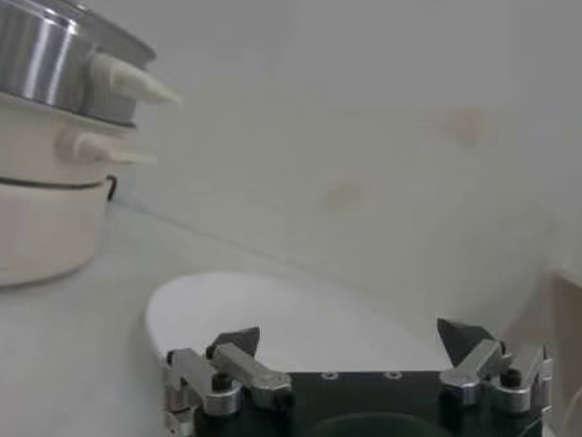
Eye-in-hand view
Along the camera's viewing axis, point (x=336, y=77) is 71.3 centimetres out.
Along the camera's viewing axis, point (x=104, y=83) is 35.0 centimetres out.
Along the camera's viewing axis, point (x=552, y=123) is 72.2 centimetres out.
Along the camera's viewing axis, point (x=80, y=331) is 34.8 centimetres out.
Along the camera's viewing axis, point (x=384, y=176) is 73.6 centimetres out.
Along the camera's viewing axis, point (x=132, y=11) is 72.3 centimetres out.
